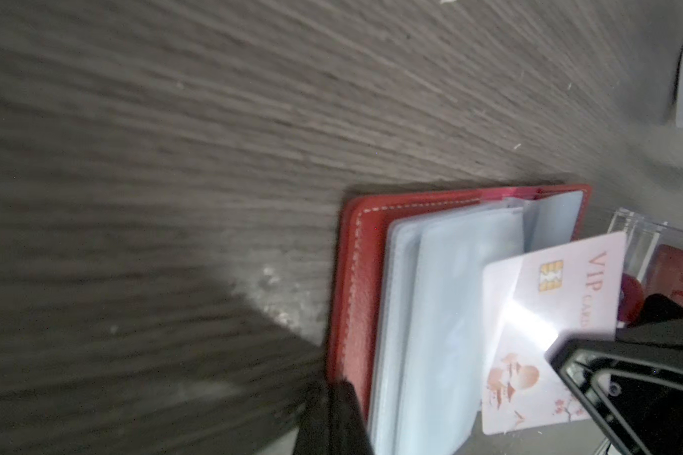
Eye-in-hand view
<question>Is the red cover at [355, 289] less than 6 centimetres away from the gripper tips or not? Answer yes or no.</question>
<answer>yes</answer>
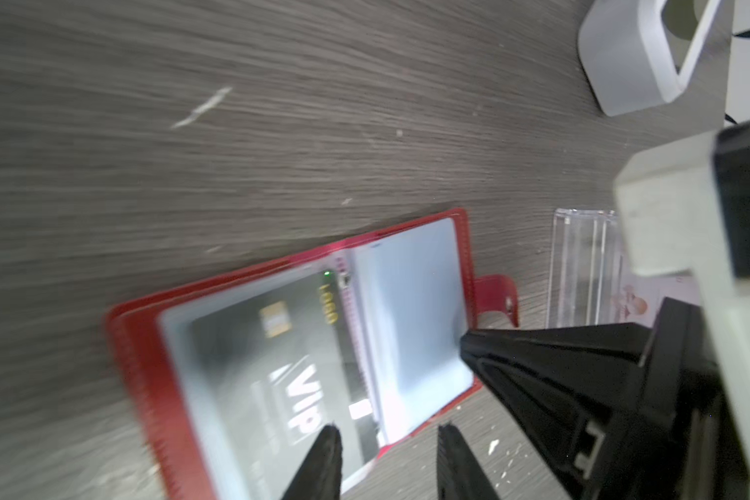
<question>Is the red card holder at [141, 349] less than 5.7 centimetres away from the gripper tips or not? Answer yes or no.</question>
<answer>no</answer>
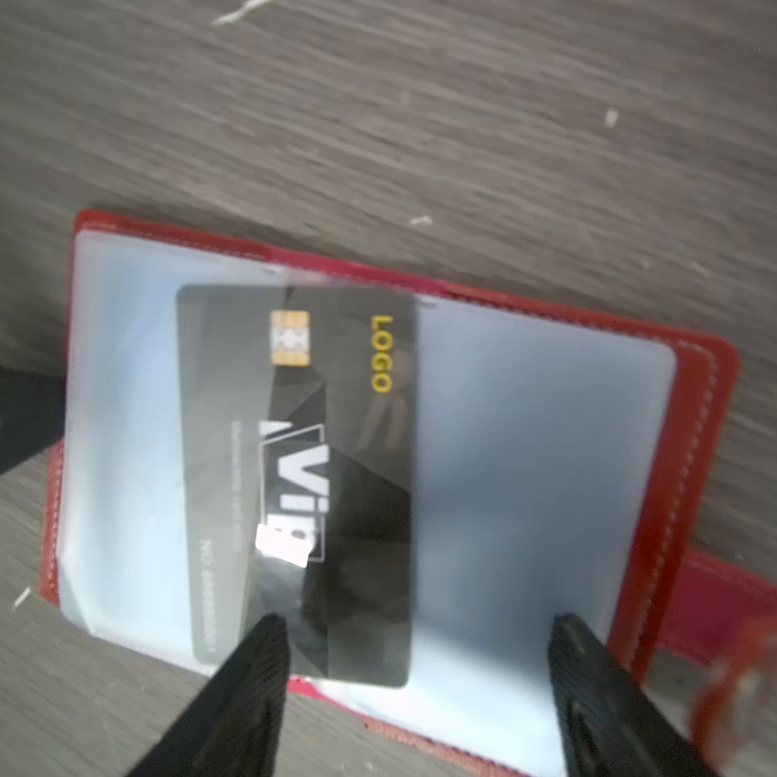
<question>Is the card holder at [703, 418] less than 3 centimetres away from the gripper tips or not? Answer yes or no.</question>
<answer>no</answer>
